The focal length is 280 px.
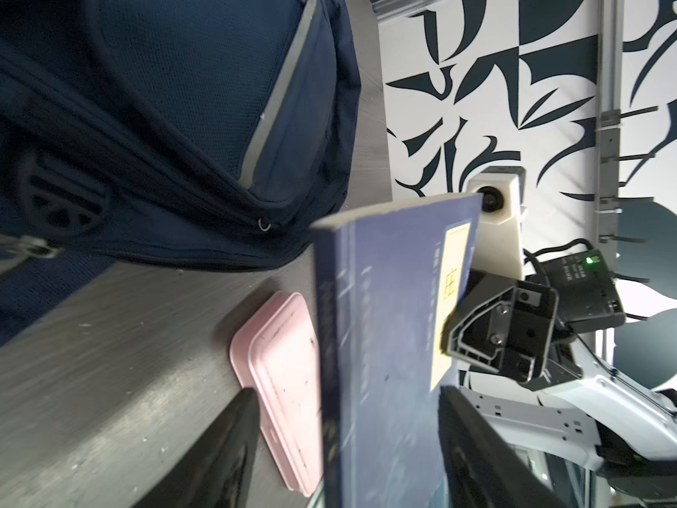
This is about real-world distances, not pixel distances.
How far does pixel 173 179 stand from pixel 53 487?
16.0 centimetres

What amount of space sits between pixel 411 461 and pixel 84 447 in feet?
0.586

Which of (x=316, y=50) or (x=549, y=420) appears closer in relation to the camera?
(x=316, y=50)

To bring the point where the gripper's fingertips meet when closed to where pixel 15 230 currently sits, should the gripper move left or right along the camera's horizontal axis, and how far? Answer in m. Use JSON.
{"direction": "left", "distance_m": 0.122}

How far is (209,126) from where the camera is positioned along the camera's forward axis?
16.7 cm

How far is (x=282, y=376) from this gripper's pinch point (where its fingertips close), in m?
0.194

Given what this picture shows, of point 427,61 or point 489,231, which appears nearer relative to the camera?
point 489,231

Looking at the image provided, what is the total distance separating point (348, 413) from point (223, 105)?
0.173m

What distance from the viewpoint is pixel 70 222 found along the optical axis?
120mm

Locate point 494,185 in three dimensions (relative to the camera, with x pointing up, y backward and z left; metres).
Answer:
(0.045, -0.197, -0.110)

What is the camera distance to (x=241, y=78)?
186mm

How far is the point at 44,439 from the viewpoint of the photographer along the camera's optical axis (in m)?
0.151

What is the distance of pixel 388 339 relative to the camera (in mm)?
111

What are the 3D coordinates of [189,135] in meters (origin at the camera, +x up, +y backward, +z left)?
(0.061, -0.156, 0.081)

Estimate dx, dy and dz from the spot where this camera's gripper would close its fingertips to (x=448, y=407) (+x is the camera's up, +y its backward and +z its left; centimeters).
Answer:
(0.3, 0.6, -3.3)

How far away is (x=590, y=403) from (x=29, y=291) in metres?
0.487

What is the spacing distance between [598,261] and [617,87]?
529 millimetres

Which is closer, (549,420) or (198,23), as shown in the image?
(198,23)

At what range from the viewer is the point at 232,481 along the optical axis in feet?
0.209

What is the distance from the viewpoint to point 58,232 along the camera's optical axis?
0.117 metres

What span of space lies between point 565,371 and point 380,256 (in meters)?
0.316

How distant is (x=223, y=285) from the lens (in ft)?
0.821

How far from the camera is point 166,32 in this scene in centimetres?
14.6

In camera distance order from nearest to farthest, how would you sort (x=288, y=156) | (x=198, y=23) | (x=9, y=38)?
(x=9, y=38)
(x=198, y=23)
(x=288, y=156)

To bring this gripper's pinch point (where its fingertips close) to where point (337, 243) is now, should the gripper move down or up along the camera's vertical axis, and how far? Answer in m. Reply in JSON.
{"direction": "up", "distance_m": 0.050}

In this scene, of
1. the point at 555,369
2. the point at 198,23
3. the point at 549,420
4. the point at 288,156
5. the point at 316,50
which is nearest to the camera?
the point at 198,23

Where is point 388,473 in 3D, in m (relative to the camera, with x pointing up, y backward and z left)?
(-0.091, -0.129, -0.022)
